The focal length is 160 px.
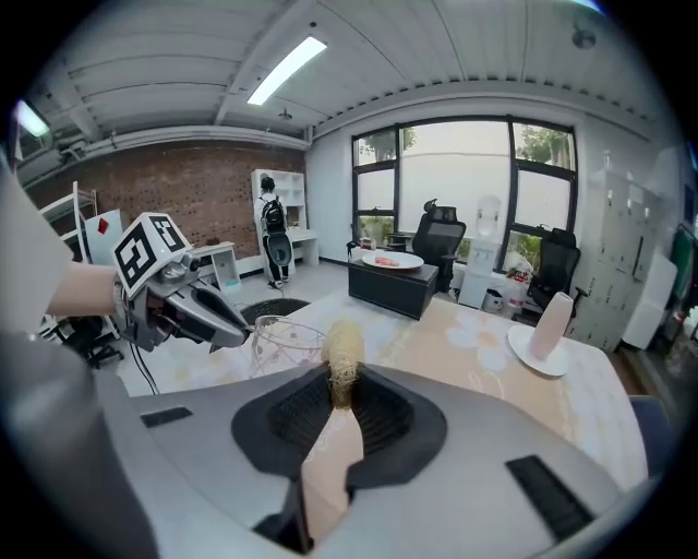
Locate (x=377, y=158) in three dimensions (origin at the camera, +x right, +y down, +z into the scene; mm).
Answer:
(593, -2188, 2479)

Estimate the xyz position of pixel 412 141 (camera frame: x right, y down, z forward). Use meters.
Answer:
(1.078, -2.227, 2.014)

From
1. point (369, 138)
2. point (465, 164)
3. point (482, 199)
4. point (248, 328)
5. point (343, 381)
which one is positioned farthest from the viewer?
point (369, 138)

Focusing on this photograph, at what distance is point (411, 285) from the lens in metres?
0.331

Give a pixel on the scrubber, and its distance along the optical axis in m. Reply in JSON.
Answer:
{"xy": [343, 353], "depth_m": 0.106}

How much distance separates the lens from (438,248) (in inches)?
61.30

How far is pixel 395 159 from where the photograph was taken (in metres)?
2.285

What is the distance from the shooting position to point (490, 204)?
4.421 ft

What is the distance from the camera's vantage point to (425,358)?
0.820ft

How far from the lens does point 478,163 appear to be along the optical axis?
1.563 m

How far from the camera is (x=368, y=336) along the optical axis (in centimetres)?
30.9

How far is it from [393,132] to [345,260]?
2506mm

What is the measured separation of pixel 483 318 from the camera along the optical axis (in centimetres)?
33.3

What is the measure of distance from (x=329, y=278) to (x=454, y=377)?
258.1 centimetres

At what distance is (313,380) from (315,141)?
13.421 ft

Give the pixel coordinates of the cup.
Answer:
[285,341]

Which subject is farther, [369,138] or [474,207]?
[369,138]
